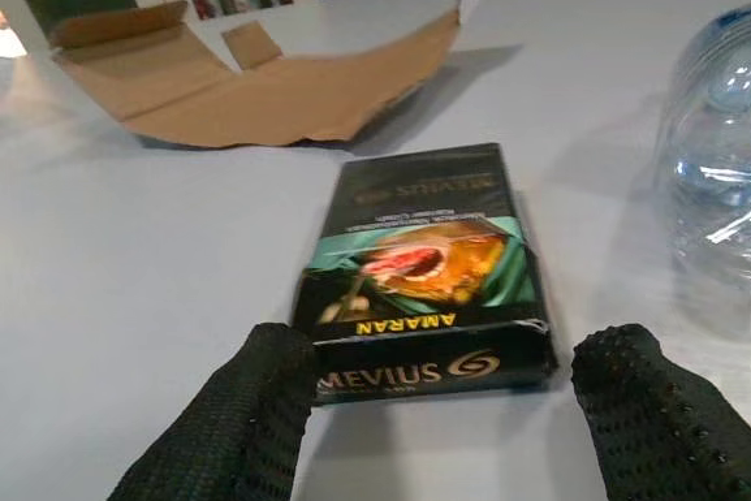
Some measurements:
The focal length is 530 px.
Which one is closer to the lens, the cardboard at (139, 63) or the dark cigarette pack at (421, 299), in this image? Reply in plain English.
Checking the cardboard at (139, 63) against the dark cigarette pack at (421, 299), the one with less depth is the dark cigarette pack.
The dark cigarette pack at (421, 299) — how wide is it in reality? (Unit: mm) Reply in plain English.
A grasp on the dark cigarette pack at (421, 299) requires a jaw opening of about 58 millimetres.
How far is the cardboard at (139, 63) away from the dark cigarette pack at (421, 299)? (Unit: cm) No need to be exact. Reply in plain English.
Taking depth into account, the cardboard at (139, 63) and the dark cigarette pack at (421, 299) are 31 centimetres apart.
